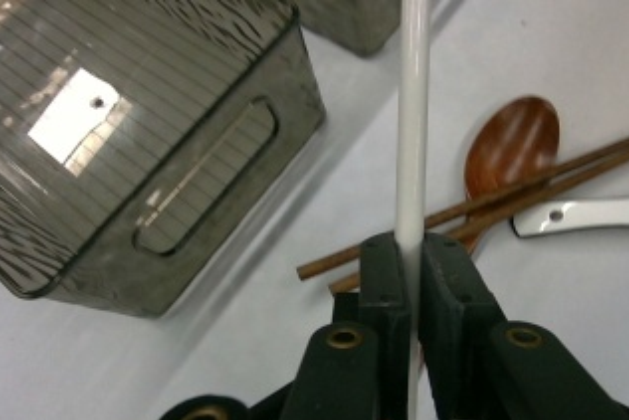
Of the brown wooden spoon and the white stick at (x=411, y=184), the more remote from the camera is the brown wooden spoon.
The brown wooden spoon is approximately 5.0 cm in width.
